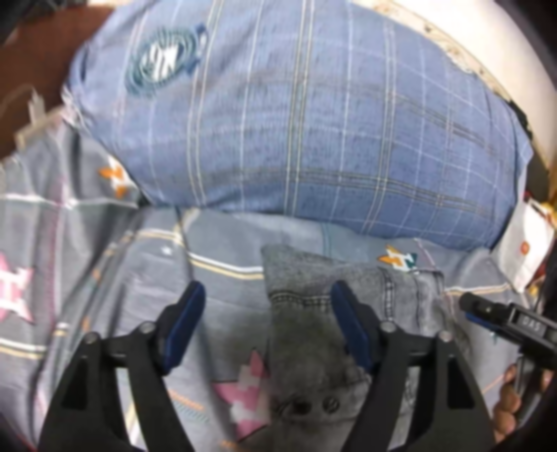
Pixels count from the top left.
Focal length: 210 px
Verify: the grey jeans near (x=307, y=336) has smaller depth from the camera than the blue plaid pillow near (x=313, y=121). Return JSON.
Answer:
{"value": true}
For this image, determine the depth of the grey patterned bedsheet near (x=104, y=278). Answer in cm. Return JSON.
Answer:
{"value_cm": 22.3}
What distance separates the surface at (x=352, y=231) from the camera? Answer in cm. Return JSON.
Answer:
{"value_cm": 37.0}
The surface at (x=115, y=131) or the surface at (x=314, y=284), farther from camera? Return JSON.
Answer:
{"value": "surface at (x=115, y=131)"}
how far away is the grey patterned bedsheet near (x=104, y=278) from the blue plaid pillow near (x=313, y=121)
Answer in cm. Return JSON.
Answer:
{"value_cm": 38.7}
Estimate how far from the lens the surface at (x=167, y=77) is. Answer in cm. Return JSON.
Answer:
{"value_cm": 27.0}
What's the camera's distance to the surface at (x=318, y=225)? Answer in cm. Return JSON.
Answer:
{"value_cm": 35.3}
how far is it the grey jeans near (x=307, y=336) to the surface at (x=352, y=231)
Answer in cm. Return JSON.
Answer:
{"value_cm": 25.5}
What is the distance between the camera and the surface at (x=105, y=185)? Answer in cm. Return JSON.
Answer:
{"value_cm": 28.2}
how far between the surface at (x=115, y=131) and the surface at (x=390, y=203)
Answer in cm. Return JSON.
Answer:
{"value_cm": 54.4}
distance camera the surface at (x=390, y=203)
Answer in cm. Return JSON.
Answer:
{"value_cm": 35.3}
